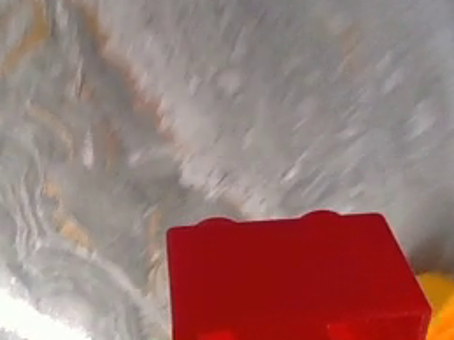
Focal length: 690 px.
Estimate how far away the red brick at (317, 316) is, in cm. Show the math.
Physical size ~ 3.4 cm
Endpoints: (172, 310), (428, 322)
Apparent size = sqrt((428 - 172)**2 + (322 - 310)**2) = 256 px
Depth = focal length * physical size / apparent size = 690 * 3.4 / 256 = 9.2 cm
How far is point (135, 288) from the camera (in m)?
0.188
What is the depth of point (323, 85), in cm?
17.6
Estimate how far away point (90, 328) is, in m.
0.190
